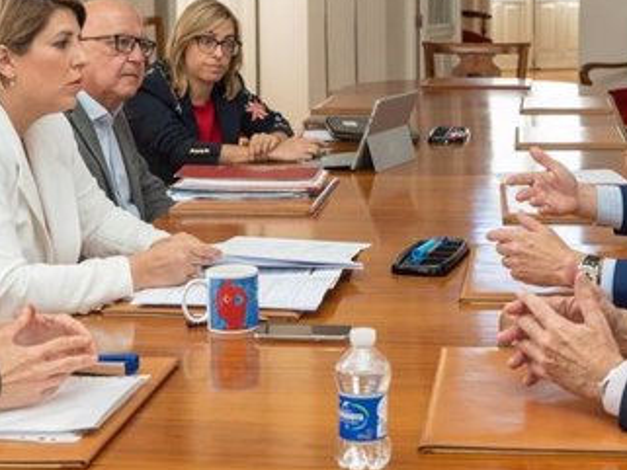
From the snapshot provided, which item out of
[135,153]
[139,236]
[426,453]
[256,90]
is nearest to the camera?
[426,453]

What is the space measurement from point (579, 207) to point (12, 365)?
5.37 feet

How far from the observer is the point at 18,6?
2.64 metres

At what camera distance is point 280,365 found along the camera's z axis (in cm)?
201

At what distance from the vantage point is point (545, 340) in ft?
5.70

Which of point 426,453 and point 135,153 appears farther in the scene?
point 135,153

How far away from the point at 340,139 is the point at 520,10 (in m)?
9.24

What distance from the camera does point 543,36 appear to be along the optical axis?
13361 mm

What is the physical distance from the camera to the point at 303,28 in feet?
27.9

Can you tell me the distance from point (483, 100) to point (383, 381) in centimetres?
422

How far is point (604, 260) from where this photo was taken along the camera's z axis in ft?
7.78

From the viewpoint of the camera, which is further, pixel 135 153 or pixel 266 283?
pixel 135 153

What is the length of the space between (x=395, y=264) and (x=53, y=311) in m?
0.66

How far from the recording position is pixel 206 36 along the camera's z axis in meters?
4.38

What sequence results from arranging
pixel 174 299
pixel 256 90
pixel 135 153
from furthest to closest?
pixel 256 90
pixel 135 153
pixel 174 299

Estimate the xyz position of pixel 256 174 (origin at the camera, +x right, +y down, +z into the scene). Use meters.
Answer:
(-0.15, -0.16, 3.47)

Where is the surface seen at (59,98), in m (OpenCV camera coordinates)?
(-0.51, -0.28, 2.68)

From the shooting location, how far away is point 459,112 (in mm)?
5312

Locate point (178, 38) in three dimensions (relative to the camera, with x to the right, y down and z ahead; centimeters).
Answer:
(-45, -66, 442)

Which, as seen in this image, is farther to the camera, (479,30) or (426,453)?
(479,30)

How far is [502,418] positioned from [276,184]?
5.78 ft

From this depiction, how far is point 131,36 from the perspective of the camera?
350cm

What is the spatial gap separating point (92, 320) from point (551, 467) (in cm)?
99
